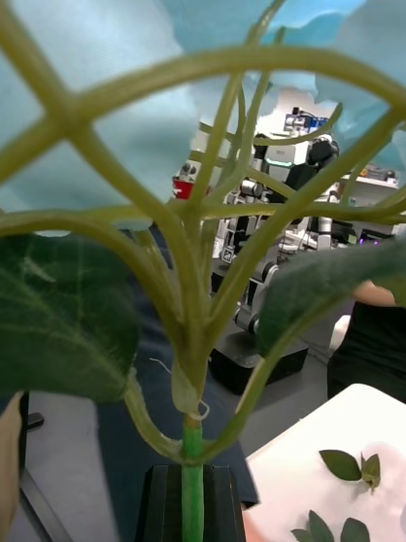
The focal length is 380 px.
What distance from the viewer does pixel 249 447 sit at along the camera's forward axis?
1.718m

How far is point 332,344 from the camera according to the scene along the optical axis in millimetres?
1635

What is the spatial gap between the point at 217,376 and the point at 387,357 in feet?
3.472

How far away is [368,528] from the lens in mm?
541

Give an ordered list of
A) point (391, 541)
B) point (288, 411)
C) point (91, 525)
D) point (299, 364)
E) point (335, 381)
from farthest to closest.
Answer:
point (299, 364)
point (288, 411)
point (335, 381)
point (91, 525)
point (391, 541)

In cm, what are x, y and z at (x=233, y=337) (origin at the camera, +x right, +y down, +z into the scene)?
(19.2, 42.3, 240.3)

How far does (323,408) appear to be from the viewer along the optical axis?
82.7 cm

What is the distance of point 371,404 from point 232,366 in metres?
1.295

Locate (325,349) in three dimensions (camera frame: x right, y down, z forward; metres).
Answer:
(0.952, 0.610, 2.956)

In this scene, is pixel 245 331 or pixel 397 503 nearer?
pixel 397 503

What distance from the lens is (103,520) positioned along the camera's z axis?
1234 mm

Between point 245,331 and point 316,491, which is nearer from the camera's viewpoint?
point 316,491

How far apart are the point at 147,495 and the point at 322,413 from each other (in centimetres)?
80.3

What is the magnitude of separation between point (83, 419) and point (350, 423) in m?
1.270

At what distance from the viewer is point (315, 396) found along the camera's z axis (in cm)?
225.1

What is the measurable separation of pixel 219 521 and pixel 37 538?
139.5 centimetres

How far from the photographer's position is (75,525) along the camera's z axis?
1.195m

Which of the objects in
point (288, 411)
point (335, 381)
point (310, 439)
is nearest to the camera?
point (310, 439)

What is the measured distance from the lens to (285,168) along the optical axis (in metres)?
2.189

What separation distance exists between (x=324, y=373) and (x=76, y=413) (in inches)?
64.91

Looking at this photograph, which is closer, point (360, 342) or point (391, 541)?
point (391, 541)

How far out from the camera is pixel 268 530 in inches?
19.81

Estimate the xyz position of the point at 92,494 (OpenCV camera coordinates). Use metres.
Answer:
(-0.395, 0.805, 1.316)
